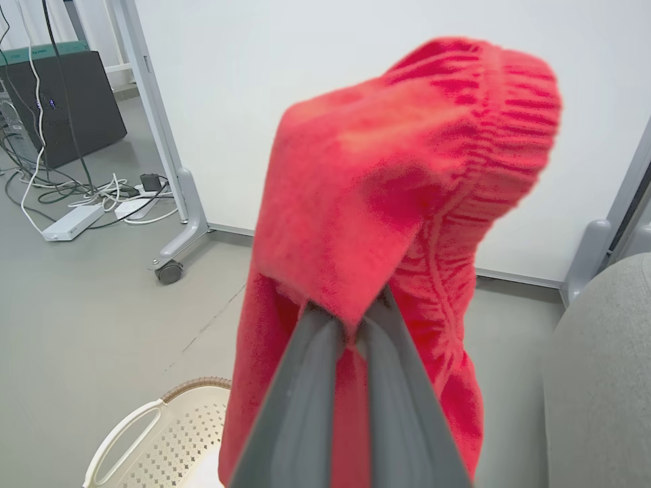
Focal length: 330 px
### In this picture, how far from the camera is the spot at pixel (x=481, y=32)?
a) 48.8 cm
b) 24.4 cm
a) 48.8 cm

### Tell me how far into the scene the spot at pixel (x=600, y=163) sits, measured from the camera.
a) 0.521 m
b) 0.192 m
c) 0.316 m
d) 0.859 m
a) 0.521 m

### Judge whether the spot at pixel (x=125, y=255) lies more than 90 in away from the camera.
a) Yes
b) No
b) No

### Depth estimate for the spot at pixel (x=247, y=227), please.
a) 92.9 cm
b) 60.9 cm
a) 92.9 cm

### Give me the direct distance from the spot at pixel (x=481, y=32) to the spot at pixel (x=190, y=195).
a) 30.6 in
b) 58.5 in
a) 30.6 in

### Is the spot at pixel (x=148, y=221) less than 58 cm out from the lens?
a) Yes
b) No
b) No

